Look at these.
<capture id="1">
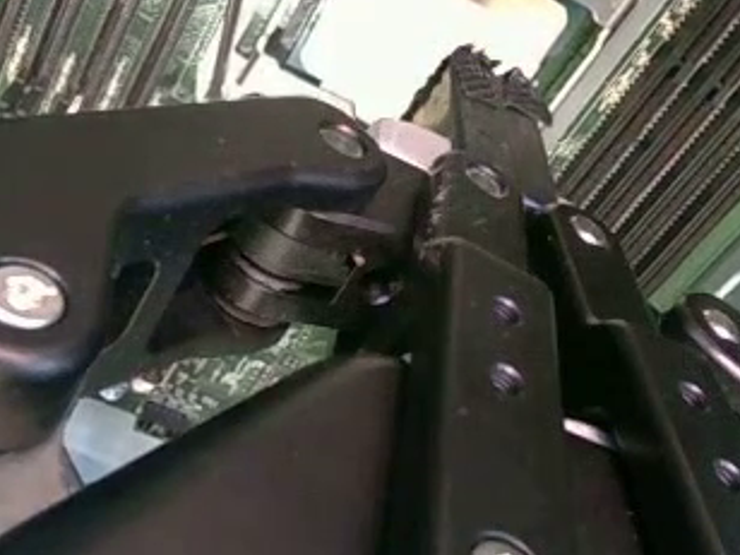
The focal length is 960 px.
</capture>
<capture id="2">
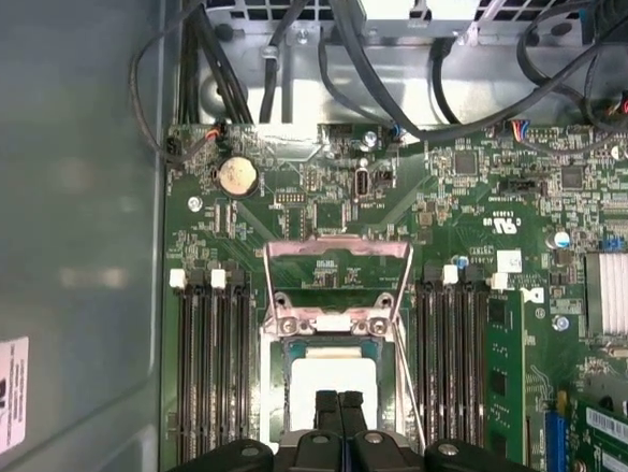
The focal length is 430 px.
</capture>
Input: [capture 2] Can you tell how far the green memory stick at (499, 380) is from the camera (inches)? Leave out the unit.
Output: 8.0
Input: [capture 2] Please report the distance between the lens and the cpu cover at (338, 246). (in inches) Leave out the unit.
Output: 8.9
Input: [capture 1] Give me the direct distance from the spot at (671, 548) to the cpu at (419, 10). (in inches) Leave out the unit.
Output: 5.0
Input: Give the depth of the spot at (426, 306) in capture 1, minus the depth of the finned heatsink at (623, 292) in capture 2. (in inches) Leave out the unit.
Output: -4.8
